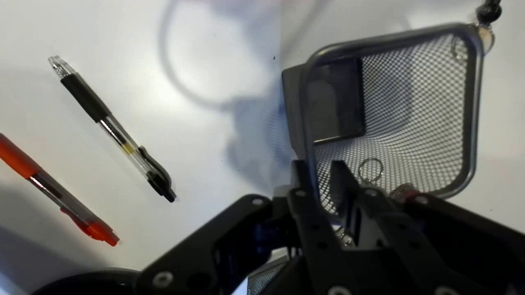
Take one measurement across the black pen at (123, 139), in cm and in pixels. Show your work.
Physical size ~ 14.4 cm
Edges: (51, 57), (175, 197)
Size in pixels = sqrt((175 - 51)**2 + (197 - 57)**2) = 187 px
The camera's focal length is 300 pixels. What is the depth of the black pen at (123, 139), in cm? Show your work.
Distance = focal length * physical size / size in pixels = 300 * 14.4 / 187 = 23.1 cm
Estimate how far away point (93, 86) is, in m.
0.234
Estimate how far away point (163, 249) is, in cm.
29.0
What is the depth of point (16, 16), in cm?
21.4
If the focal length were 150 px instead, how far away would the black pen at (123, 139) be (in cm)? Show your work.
Distance = focal length * physical size / size in pixels = 150 * 14.4 / 187 = 11.6 cm
